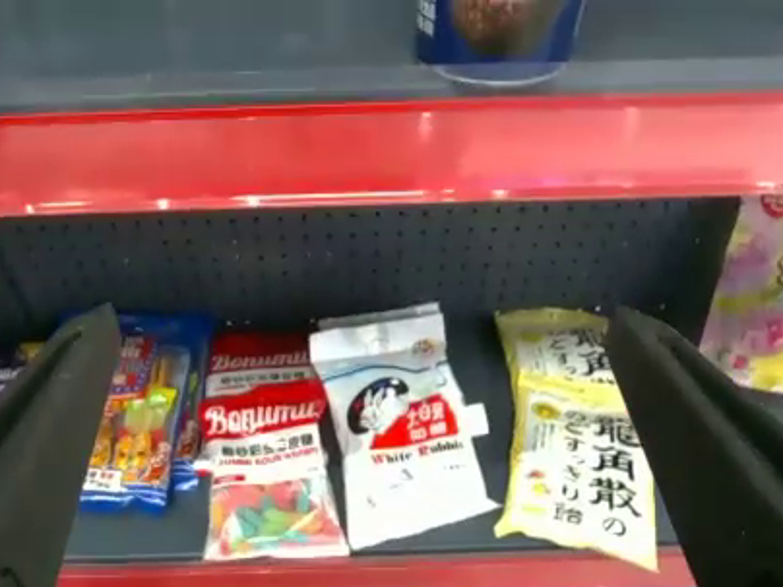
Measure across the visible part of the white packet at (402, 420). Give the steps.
True size ≈ 20.6 cm
Edge pixels: (382, 322), (426, 529)
Size in the image = √((426 − 382)² + (529 − 322)²) = 212 px
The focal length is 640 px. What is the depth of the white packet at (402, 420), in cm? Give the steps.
Depth = focal length × true size ÷ size in the image = 640 × 20.6 ÷ 212 = 62.2 cm
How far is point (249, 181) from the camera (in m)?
0.262
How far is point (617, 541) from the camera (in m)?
0.541
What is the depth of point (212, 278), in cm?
69.6
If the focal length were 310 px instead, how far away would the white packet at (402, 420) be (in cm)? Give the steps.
Depth = focal length × true size ÷ size in the image = 310 × 20.6 ÷ 212 = 30.1 cm
